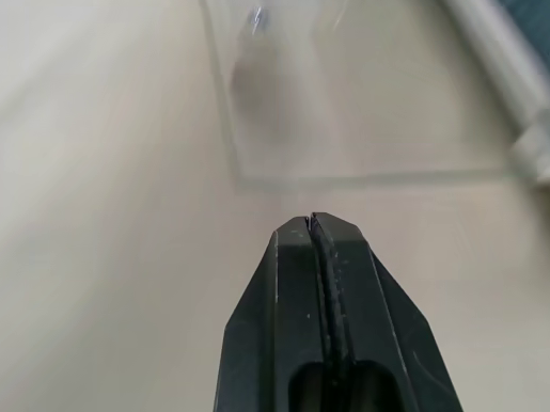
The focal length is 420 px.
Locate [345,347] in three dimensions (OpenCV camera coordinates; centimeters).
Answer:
(1.0, 2.0, 5.9)

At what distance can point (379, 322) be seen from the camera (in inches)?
2.43

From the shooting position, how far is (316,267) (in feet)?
0.235

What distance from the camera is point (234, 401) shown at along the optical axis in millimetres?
56

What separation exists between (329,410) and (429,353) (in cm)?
1.7

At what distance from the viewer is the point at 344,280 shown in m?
0.067

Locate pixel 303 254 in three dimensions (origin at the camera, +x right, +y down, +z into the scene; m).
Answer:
(0.005, 0.008, 0.073)

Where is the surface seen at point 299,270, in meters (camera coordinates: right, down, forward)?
(0.004, 0.011, 0.070)

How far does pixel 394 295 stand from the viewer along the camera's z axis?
2.62 inches

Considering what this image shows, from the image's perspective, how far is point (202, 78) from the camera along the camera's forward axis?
0.194 metres

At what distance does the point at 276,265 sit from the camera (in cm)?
7.1

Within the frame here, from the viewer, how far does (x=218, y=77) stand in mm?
195

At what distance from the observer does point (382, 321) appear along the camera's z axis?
62mm
